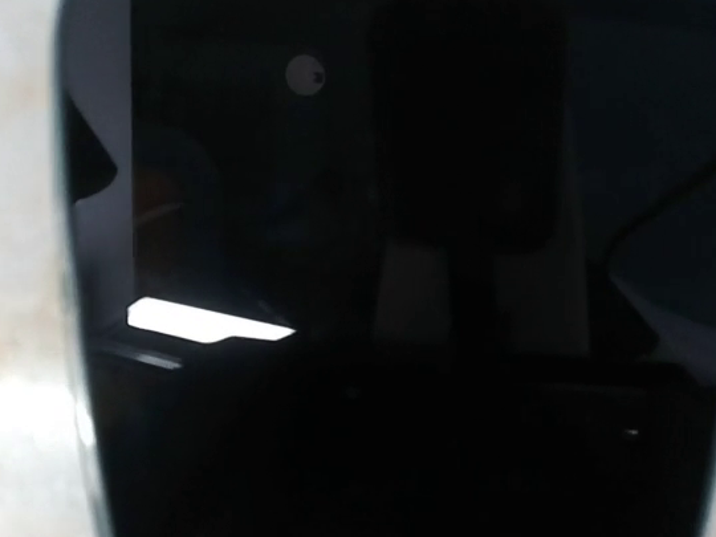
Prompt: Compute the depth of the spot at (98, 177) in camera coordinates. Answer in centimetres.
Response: 8.3 cm

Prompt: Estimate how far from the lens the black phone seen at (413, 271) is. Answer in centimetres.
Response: 8.1 cm

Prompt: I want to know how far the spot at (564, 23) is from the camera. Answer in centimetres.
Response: 7.6 cm

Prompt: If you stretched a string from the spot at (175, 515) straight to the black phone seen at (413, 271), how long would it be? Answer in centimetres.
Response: 4.8 cm

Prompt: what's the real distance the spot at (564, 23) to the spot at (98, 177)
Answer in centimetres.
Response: 6.1 cm

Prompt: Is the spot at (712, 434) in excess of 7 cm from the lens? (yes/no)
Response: yes

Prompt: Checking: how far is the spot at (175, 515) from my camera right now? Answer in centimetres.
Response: 9.0 cm

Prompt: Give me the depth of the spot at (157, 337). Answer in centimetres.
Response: 8.6 cm

